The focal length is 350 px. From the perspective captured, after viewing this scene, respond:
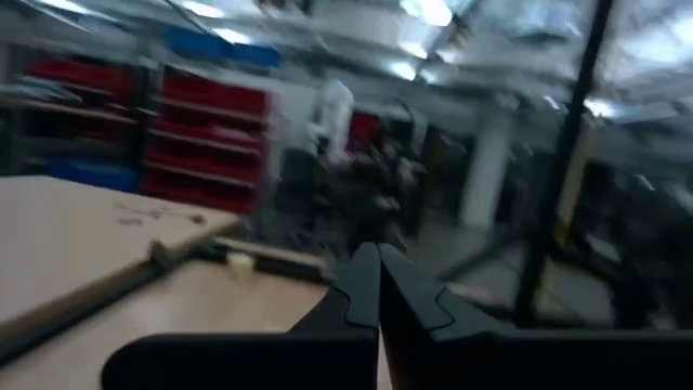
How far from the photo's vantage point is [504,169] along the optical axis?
4.712 meters

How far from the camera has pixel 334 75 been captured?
4555mm

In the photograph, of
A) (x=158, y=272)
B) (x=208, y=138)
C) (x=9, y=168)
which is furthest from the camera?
(x=208, y=138)

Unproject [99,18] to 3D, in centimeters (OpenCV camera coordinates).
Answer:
(-278.2, -198.7, 385.4)

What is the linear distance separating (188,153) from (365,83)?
2382 millimetres

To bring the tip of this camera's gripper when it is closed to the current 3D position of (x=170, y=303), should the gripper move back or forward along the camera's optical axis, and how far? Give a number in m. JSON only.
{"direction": "forward", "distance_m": 0.448}

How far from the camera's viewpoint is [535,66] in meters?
4.276

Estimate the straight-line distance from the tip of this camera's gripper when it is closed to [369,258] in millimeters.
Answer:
16

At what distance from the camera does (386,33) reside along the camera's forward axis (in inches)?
171.58

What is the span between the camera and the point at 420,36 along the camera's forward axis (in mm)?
4377

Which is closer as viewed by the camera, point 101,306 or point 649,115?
point 101,306

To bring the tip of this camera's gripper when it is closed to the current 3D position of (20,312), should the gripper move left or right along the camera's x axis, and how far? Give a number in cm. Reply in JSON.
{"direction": "left", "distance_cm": 43.5}

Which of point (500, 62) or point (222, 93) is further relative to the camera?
point (500, 62)

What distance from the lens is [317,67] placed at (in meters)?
4.503

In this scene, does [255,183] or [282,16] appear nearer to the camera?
[255,183]

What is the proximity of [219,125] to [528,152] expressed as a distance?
12.831ft

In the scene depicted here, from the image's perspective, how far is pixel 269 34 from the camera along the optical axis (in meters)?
4.278

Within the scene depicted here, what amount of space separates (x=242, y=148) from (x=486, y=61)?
3152 mm

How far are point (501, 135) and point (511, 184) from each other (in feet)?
2.199

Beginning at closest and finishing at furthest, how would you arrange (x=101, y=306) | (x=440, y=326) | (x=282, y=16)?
1. (x=440, y=326)
2. (x=101, y=306)
3. (x=282, y=16)

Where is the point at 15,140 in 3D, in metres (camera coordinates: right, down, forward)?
(-2.391, -0.411, 2.487)

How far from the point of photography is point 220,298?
60.8 centimetres

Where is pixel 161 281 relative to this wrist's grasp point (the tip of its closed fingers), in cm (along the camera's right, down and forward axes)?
(-34.8, 13.1, 51.8)

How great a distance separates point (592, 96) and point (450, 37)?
4.163 meters

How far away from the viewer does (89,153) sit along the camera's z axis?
3.146m

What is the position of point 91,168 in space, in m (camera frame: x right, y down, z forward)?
(-2.052, -0.233, 2.763)

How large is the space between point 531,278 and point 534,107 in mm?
4695
